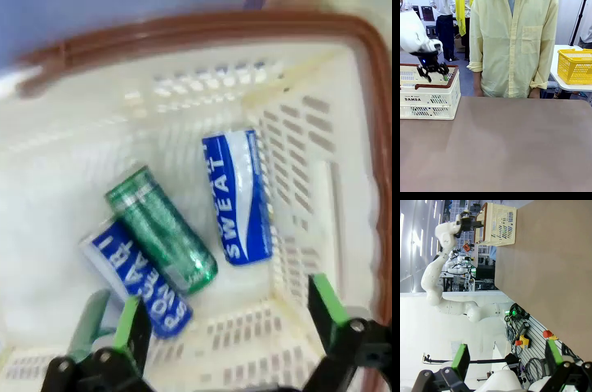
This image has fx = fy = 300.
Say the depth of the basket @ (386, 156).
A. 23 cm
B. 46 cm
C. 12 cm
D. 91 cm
C
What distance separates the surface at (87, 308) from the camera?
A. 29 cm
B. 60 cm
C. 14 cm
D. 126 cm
A
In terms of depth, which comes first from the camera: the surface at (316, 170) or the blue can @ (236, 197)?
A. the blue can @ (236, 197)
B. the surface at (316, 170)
B
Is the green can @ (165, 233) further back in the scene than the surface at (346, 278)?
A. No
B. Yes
B
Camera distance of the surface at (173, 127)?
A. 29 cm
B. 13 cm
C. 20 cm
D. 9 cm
A
